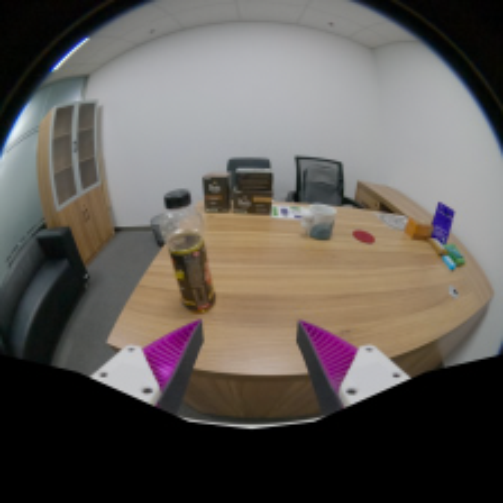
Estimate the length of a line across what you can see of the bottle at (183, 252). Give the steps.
Actual span ≈ 5.5 cm
Endpoints: (170, 256), (203, 246)
Span in pixels = √((203 − 170)² + (256 − 246)²) = 34 px
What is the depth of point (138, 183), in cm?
185.2
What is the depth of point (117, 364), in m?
0.07
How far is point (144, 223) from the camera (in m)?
2.12
